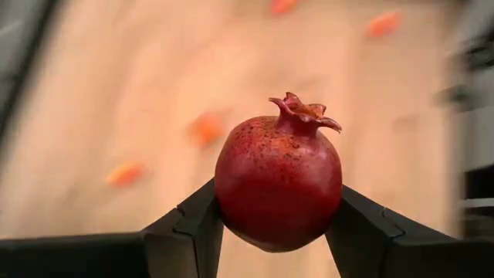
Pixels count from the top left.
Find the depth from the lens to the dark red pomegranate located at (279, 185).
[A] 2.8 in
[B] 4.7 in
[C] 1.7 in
A
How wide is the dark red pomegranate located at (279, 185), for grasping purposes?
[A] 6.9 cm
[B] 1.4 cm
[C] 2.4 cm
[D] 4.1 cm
D
